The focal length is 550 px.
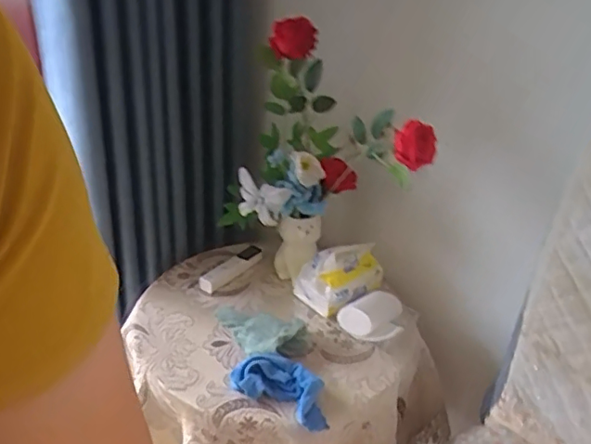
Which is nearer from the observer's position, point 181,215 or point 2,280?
point 2,280

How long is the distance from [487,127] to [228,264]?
1.727 ft

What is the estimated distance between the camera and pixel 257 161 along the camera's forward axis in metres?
1.08

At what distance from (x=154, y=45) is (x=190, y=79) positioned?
92mm

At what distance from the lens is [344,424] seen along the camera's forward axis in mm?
791

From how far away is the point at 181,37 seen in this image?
0.91 meters

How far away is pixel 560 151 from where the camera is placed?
60.4 centimetres

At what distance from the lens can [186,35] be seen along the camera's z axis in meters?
0.92

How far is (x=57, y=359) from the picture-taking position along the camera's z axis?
0.24m

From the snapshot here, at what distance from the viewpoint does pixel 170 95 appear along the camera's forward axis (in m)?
0.94

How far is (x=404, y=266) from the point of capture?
1.15m

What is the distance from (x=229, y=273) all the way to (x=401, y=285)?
1.240 feet

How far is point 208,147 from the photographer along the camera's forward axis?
1047mm

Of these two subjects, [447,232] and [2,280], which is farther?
[447,232]

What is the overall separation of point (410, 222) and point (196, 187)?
42.1 cm

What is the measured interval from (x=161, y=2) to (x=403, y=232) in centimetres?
61.1

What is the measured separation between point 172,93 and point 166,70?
0.133 feet

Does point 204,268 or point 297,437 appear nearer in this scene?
point 297,437

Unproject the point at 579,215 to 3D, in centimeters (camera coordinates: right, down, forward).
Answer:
(32.2, -0.8, 63.0)

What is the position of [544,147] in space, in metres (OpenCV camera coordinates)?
(0.275, -0.083, 0.613)

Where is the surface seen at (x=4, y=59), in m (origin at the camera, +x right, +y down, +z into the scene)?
(-0.104, -0.058, 0.198)

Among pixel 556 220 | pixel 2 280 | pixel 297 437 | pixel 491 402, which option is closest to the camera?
pixel 2 280

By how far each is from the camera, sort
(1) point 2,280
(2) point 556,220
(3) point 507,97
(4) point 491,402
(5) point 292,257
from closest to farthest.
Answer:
(1) point 2,280 → (3) point 507,97 → (2) point 556,220 → (4) point 491,402 → (5) point 292,257
